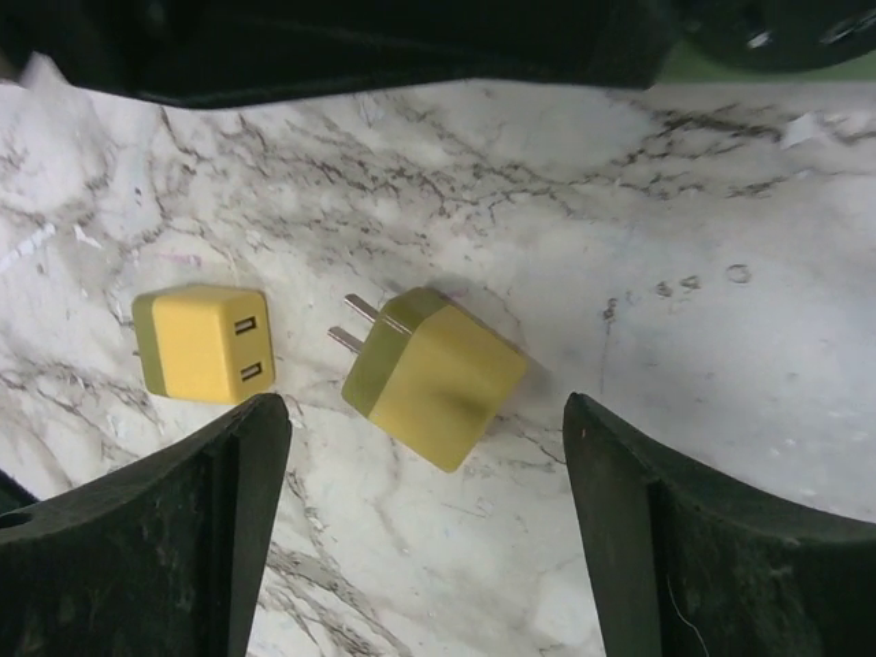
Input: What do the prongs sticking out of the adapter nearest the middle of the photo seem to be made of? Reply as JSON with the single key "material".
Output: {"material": "metal"}
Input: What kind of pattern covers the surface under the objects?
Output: Dark, marble-like veins
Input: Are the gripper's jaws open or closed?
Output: They are open.
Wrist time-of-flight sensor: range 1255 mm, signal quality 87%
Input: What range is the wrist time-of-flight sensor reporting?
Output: The wrist time-of-flight sensor is reporting a range of 1255 mm.
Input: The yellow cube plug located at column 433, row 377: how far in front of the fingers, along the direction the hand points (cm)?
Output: 2 cm.
